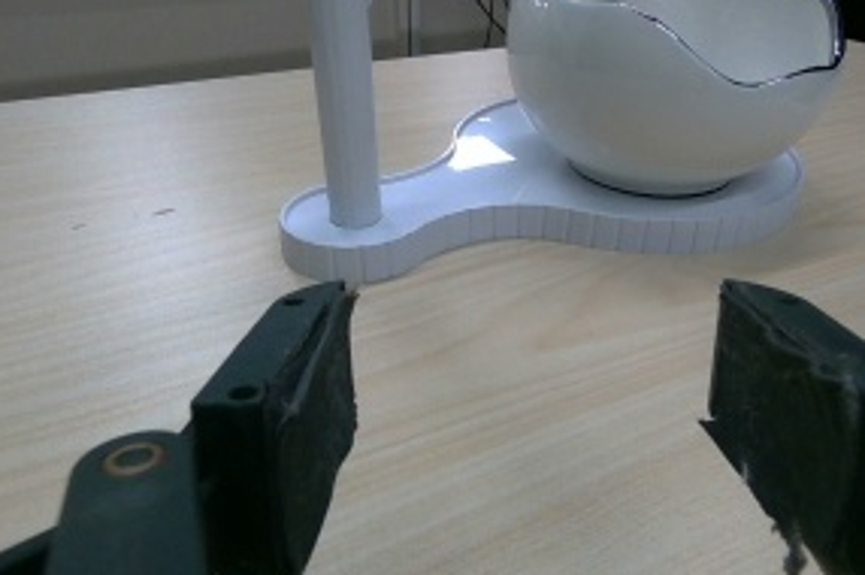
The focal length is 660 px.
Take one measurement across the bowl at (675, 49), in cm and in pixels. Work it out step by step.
Physical size ≈ 12.1 cm
Opposite edges: (510, 15), (821, 105)
Apparent size = sqrt((821 - 510)^2 + (105 - 15)^2) = 324 px
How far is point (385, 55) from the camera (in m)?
1.538
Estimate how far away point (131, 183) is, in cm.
30.3
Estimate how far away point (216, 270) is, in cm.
24.0
